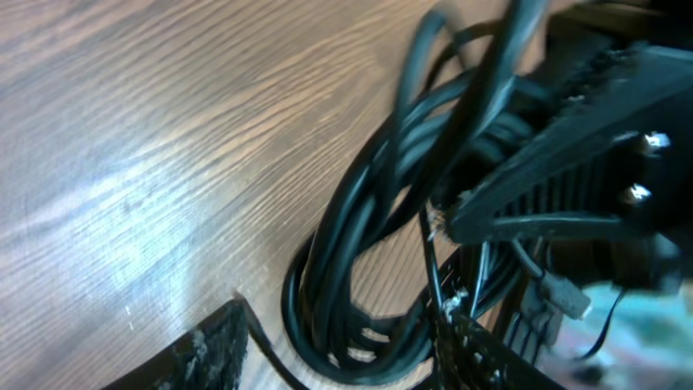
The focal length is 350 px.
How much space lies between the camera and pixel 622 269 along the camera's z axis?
1.120 feet

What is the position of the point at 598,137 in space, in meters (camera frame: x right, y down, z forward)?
(0.075, -0.017, 0.104)

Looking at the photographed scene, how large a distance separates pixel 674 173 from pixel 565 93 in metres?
0.042

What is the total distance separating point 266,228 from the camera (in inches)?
11.64

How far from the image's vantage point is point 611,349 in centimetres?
123.5

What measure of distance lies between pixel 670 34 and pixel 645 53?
0.017 metres

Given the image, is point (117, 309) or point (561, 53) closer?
point (561, 53)

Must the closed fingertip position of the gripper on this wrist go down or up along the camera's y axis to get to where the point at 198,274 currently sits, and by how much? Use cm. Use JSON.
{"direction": "down", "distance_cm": 2.5}

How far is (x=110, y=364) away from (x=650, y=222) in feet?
0.946

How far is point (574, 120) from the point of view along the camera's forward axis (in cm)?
10.5

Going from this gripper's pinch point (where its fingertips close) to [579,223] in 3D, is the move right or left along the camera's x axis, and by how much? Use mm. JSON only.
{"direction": "right", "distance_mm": 84}

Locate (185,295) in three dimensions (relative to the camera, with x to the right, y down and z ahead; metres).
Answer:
(-0.116, 0.071, 0.250)

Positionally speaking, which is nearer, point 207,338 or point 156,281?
point 207,338

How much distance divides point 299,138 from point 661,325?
1.342m

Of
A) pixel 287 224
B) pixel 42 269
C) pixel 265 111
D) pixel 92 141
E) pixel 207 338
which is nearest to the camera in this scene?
pixel 207 338

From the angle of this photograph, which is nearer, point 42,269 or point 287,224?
point 42,269

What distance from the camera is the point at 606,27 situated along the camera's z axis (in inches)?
4.85

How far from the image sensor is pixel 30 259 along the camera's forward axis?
0.213 m

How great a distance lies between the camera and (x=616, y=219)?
123 mm

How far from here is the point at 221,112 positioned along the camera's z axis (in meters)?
0.304

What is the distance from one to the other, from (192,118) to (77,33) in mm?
100

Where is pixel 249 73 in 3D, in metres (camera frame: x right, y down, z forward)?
(-0.092, -0.115, 0.330)

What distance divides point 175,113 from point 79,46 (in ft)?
0.263

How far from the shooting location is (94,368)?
213 mm

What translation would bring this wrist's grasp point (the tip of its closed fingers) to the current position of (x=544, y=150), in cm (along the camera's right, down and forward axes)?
(6.2, -4.8, 1.3)

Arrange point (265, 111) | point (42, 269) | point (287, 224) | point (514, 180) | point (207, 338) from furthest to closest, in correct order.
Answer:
point (265, 111), point (287, 224), point (42, 269), point (514, 180), point (207, 338)

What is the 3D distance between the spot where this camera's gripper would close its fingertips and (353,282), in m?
0.233
